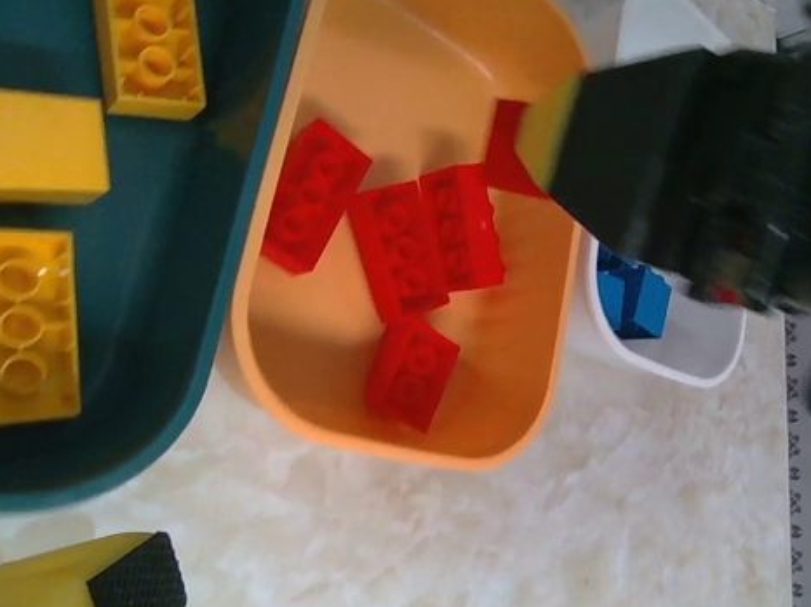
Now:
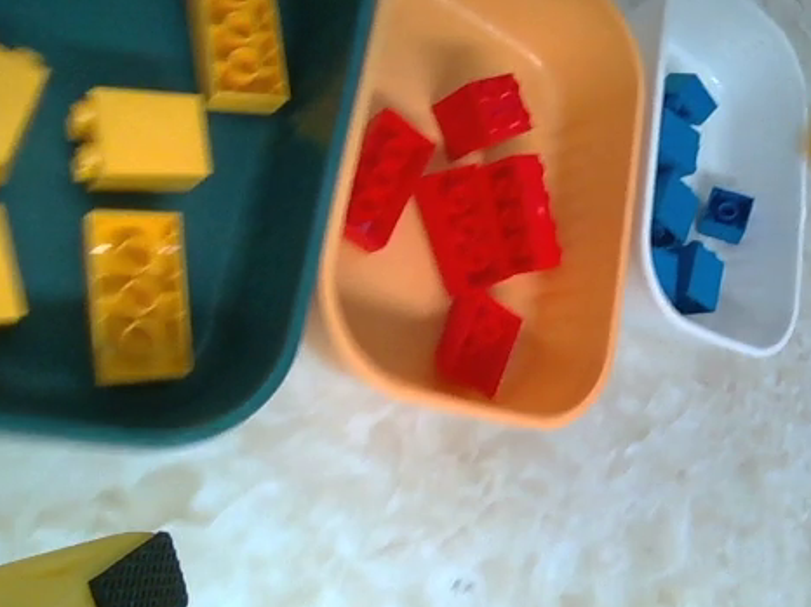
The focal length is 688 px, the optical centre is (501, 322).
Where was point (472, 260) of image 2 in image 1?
[408, 283]
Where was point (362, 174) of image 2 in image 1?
[289, 190]
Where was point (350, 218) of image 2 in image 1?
[273, 236]
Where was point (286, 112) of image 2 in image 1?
[203, 119]
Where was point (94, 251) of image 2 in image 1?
out of view
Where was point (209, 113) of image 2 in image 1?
[110, 120]
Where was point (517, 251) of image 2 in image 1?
[457, 267]
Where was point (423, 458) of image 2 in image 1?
[349, 494]
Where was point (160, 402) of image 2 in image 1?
[44, 446]
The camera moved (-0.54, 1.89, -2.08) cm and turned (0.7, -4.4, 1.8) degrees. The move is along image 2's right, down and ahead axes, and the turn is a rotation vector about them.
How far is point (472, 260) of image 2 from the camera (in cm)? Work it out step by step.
Match in image 1: (408, 283)
Lens distortion: small
Corrected for the turn = (408, 283) rotated by (-0.7, 4.4, -1.8) degrees = (460, 294)
Shift in y = 294 - 260 = 34 px
Pixels from centre = 294 - 322 = -28 px
Depth = (focal length × move down - pixels from centre × move ahead) / shift = (688 × 1.89 - (-28) × (-2.08)) / 34 = (1300.32 - 58.24) / 34 = 1242.08 / 34 = 36.5 cm
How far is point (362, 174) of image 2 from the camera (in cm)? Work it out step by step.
Match in image 1: (289, 190)
Lens distortion: small
Corrected for the turn = (289, 190) rotated by (-0.7, 4.4, -1.8) degrees = (342, 207)
Shift in y = 207 - 174 = 33 px
Pixels from centre = 207 - 322 = -115 px
Depth = (focal length × move down - pixels from centre × move ahead) / shift = (688 × 1.89 - (-115) × (-2.08)) / 33 = (1300.32 - 239.2) / 33 = 1061.12 / 33 = 32.2 cm
